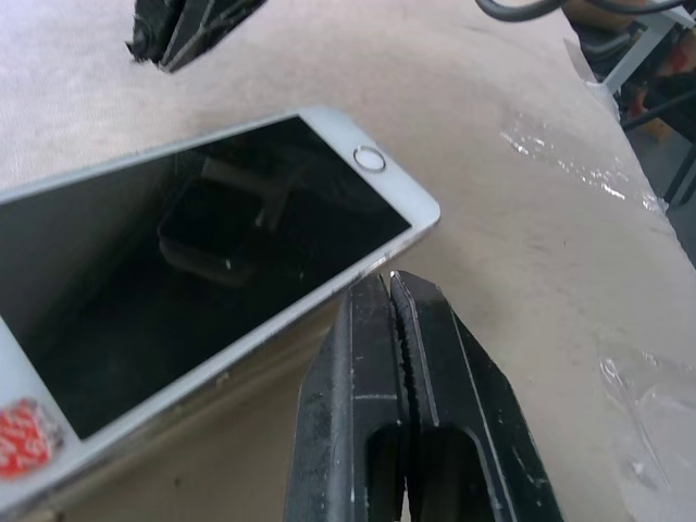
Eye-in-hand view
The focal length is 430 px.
[request] How far apart are the red sticker at column 25, row 435 and the point at column 182, row 464 in real space, point to point?
[reply] roughly 2.7 centimeters
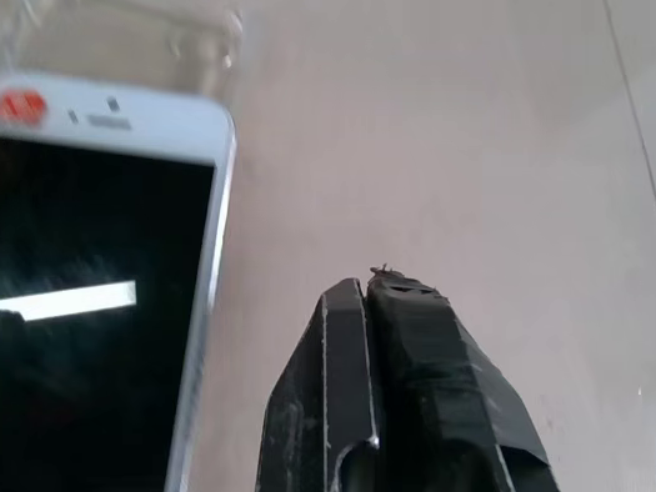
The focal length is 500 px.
[request] How far apart are the point at column 189, row 380 and the point at column 482, row 39 in real space, point to point?
[reply] roughly 16.8 centimeters
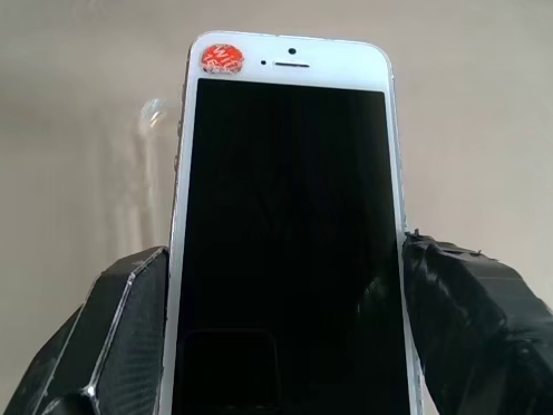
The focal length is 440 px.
[request] How far apart are the point at column 298, row 106 and the phone at column 287, row 258 in real space, point to point?
[reply] roughly 4.3 centimeters
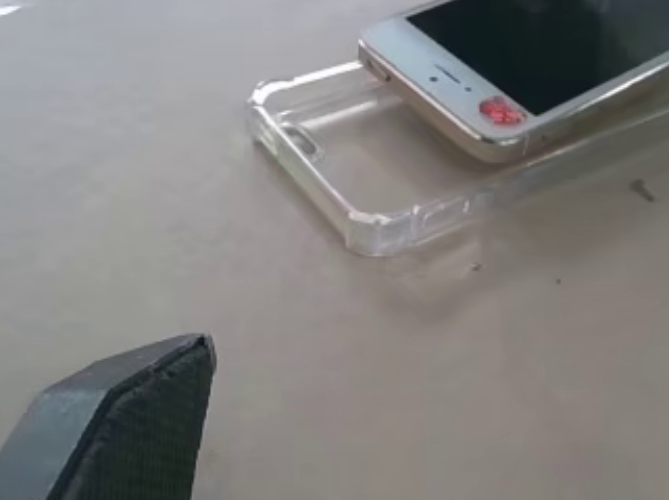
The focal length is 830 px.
[request] How far apart are the point at column 280, row 265 and the point at column 280, row 244 in real space, point to point?
[reply] roughly 0.6 centimeters
